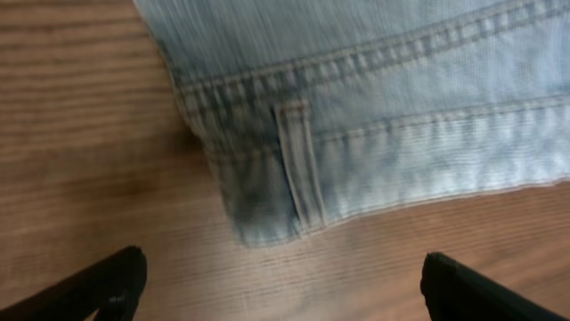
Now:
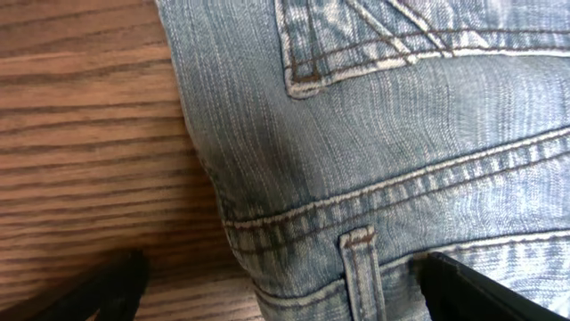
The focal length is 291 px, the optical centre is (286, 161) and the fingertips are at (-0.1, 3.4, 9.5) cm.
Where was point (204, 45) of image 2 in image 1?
out of view
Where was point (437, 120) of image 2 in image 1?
[369, 5]
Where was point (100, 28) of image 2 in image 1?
out of view
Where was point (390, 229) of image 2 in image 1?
[324, 103]
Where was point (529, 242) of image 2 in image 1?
[451, 120]
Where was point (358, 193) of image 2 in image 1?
[291, 66]
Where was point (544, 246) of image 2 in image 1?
[464, 124]
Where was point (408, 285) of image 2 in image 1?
[342, 158]
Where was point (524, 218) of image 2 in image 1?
[446, 97]
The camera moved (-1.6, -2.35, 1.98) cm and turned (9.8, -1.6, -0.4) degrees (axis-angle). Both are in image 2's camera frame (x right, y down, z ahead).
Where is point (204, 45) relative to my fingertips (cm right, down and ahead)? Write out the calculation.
Same point in image 1: out of view, so can't triangulate
Depth by eye ~ 9.3 cm
Right of the camera = (x - centre x) * depth / focal length = (204 - 286) * 9.3 / 291 = -2.6 cm
Down from the camera = (y - centre y) * depth / focal length = (45 - 161) * 9.3 / 291 = -3.7 cm
Offset = (right, down, depth) - fingertips = (-2.6, -3.7, 9.3) - (-0.1, 3.4, 9.5) = (-2.5, -7.1, -0.2) cm
Between the fingers? no
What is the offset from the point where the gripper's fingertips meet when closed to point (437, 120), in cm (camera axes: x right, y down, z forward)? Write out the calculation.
Same point in image 1: (369, 5)
Lens distortion: small
With the camera's turn undone = (369, 5) rotated by (-9.8, 1.6, 0.4) degrees = (372, 64)
Disparity in x = 372 - 437 = -65 px
Pixels from centre = 372 - 286 = 86 px
Depth = (focal length * move right - pixels from centre * move ahead) / disparity = (291 * (-1.6) - 86 * 1.98) / (-65) = (-465.6 - 170.28) / (-65) = -635.88 / (-65) = 9.8 cm
Right of the camera = (x - centre x) * depth / focal length = (437 - 286) * 9.8 / 291 = 5.1 cm
Down from the camera = (y - centre y) * depth / focal length = (120 - 161) * 9.8 / 291 = -1.4 cm
Offset = (right, down, depth) - fingertips = (5.1, -1.4, 9.8) - (-0.1, 3.4, 9.5) = (5.2, -4.8, 0.3) cm
Between the fingers? no
